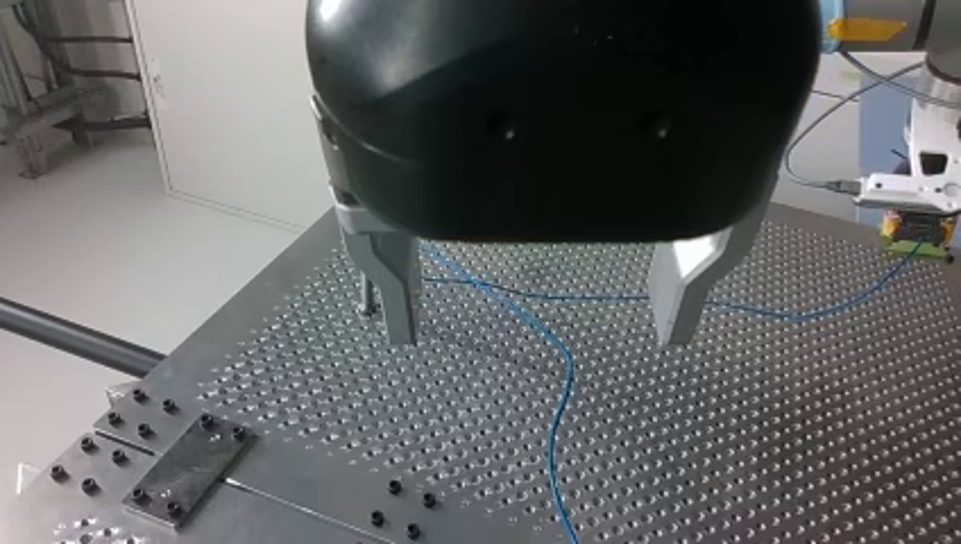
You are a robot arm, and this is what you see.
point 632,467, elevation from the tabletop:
0 cm
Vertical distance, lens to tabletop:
47 cm
